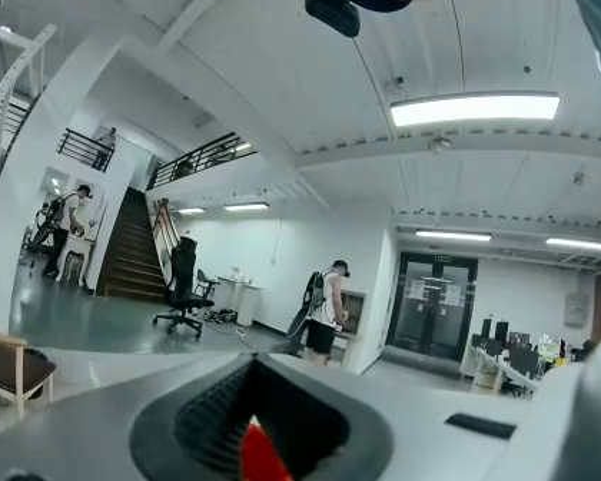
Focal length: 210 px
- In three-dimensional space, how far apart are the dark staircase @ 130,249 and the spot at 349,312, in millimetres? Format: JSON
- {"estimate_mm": 3655}
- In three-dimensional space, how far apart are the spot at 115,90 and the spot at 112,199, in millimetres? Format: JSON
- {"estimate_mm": 3454}
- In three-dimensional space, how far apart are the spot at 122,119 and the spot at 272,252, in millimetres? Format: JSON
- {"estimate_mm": 5381}
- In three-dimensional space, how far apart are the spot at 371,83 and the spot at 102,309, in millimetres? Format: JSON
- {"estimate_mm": 3384}
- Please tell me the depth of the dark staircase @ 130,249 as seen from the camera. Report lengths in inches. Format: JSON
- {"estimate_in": 115.9}
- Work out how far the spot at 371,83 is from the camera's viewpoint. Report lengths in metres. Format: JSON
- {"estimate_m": 1.538}
